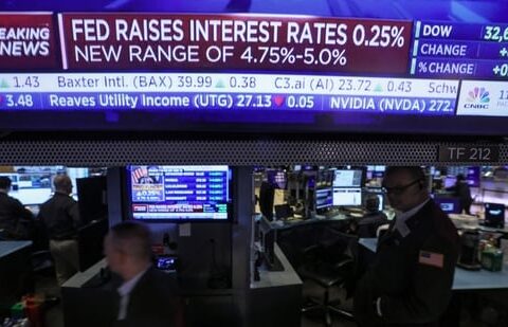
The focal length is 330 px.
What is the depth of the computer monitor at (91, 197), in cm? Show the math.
Edges: (91, 176), (95, 220)
Actual size ~ 37.0 cm
Apparent size = sqrt((95 - 91)**2 + (220 - 176)**2) = 44 px
Depth = focal length * actual size / apparent size = 330 * 37.0 / 44 = 277.5 cm
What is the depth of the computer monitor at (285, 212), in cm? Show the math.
Edges: (275, 211), (293, 211)
Actual size ~ 32.4 cm
Apparent size = 293 - 275 = 18 px
Depth = focal length * actual size / apparent size = 330 * 32.4 / 18 = 594.0 cm
